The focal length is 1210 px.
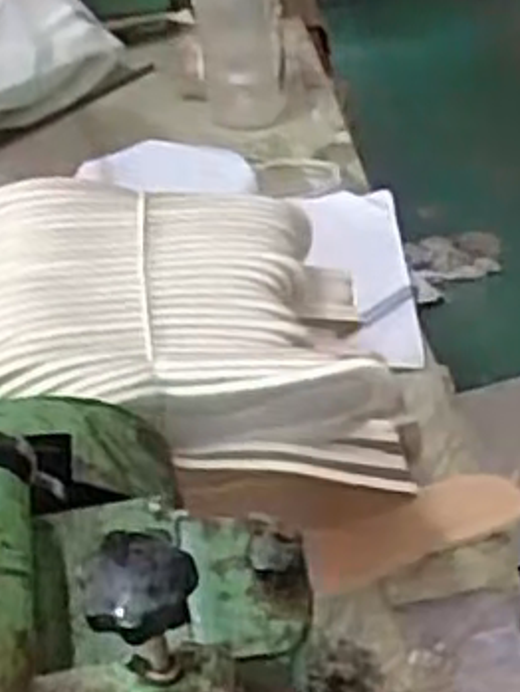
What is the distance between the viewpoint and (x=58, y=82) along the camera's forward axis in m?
1.173

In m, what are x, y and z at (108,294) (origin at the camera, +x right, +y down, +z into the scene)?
(-0.084, -0.028, 0.665)

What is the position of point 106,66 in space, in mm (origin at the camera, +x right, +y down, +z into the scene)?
(-151, -271, 1198)

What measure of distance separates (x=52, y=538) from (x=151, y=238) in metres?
0.226

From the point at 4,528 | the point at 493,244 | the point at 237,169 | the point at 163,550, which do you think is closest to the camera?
the point at 163,550

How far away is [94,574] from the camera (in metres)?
0.382

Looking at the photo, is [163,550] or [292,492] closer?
[163,550]

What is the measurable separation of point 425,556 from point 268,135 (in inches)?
20.19

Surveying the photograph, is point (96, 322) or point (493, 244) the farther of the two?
point (493, 244)

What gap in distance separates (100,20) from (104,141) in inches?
5.37

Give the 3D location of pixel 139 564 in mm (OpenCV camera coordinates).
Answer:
(-38, 69, 379)

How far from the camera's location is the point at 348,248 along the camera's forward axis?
1.061 meters

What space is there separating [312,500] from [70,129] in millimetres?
642

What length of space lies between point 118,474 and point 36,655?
122 mm

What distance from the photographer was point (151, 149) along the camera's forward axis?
1.062 meters

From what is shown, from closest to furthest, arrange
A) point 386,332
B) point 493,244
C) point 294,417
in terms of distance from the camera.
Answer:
point 294,417
point 386,332
point 493,244

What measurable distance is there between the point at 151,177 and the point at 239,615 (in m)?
0.660

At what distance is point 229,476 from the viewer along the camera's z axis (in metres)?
0.666

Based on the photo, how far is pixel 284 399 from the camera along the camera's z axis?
0.638 m

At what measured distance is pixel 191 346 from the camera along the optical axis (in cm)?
65.7

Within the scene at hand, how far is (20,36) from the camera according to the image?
3.845 feet

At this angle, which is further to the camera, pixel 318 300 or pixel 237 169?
pixel 237 169

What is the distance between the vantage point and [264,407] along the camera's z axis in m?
0.644
